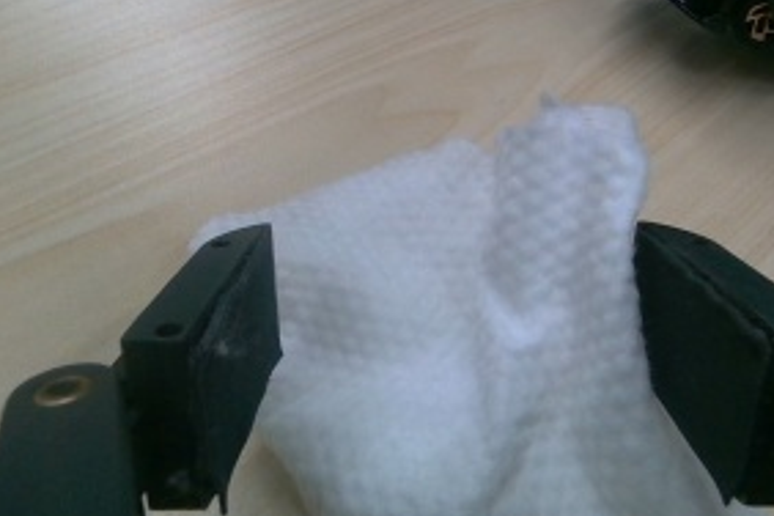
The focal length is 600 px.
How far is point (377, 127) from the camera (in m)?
0.172
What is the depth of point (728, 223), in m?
0.159
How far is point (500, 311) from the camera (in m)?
0.094
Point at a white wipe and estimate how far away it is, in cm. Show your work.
Location: (470, 432)
Edges: (277, 452), (638, 336)
Apparent size = √((638 - 277)² + (452 - 336)²) = 379 px
True size ≈ 5.5 cm
Depth = focal length × true size / apparent size = 600 × 5.5 / 379 = 8.7 cm
